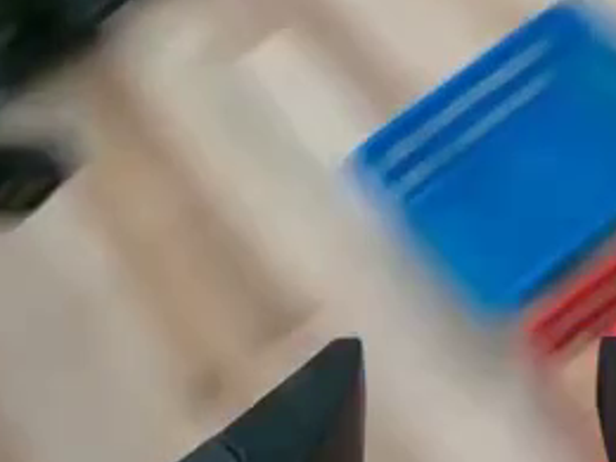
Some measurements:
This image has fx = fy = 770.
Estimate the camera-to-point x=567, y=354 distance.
13.4 inches
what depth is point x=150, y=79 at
20.9 inches
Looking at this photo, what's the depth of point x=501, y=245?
15.9 inches
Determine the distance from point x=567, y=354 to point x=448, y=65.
8.2 inches
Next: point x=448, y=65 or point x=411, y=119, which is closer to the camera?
Point x=411, y=119
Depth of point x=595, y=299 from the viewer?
13.2 inches
